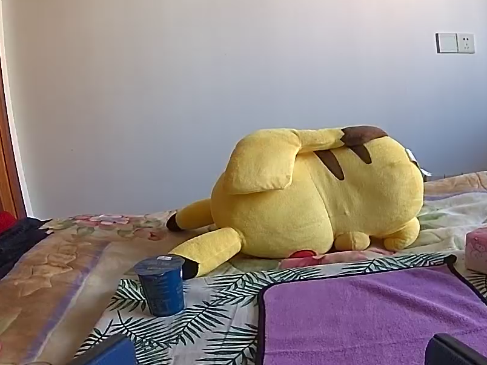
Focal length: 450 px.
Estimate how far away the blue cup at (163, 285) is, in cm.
58.2
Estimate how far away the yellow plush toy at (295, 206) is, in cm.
77.6
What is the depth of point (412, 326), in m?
0.481
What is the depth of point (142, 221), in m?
1.002
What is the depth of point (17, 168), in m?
1.688
